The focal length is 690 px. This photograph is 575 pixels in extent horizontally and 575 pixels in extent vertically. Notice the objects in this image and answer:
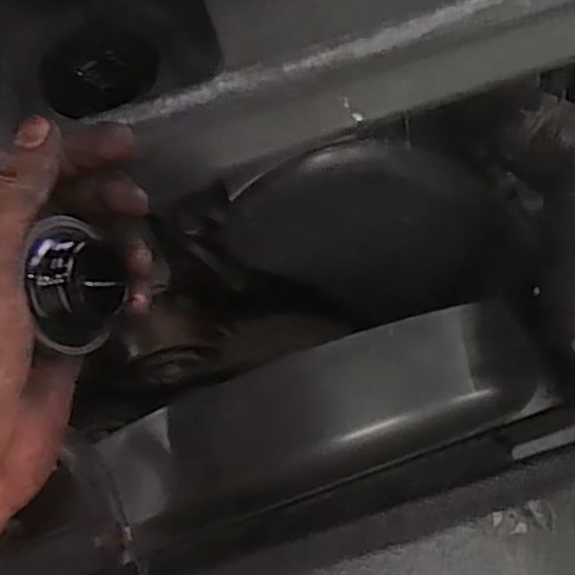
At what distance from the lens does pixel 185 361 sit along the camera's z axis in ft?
1.618

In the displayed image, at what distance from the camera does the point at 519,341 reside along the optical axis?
37.2cm

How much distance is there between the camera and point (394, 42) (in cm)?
33.9

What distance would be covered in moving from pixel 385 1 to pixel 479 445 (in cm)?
21.6

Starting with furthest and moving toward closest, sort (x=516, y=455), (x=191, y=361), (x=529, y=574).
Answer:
(x=191, y=361) > (x=516, y=455) > (x=529, y=574)

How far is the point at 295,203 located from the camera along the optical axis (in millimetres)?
395

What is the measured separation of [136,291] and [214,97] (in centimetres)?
10.6

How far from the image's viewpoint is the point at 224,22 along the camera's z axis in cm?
32.0

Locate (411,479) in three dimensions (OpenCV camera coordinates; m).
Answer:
(0.055, 0.085, 0.302)

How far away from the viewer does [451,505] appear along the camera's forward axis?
0.272 metres

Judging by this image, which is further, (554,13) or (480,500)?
(554,13)

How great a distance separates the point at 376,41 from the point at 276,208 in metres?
0.105

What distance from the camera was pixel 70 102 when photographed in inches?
13.78

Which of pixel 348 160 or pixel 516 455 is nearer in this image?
pixel 516 455

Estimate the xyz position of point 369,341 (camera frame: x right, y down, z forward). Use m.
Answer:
(0.042, 0.027, 0.348)

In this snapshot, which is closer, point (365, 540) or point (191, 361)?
point (365, 540)

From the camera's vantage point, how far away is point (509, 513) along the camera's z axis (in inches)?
10.62

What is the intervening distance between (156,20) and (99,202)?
107 millimetres

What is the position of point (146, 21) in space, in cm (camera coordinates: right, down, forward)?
(-6.8, -12.8, 33.8)

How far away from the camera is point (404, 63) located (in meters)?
0.347

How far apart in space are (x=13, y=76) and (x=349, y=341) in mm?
213

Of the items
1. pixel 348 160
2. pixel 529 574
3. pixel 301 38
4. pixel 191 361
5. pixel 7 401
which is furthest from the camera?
pixel 191 361

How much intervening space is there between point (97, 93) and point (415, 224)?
205 millimetres
